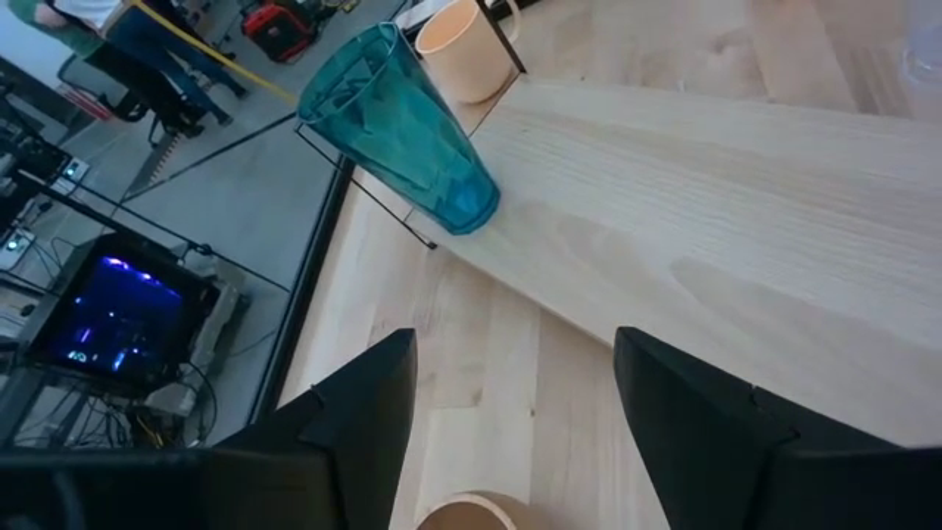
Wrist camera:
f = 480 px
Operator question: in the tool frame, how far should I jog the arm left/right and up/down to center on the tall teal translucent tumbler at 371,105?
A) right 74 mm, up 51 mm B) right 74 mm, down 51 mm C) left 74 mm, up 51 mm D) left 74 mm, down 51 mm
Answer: C) left 74 mm, up 51 mm
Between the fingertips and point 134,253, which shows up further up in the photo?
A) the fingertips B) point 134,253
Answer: B) point 134,253
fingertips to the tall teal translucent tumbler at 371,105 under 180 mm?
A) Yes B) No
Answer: B) No
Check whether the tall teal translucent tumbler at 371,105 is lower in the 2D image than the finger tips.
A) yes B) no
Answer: B) no
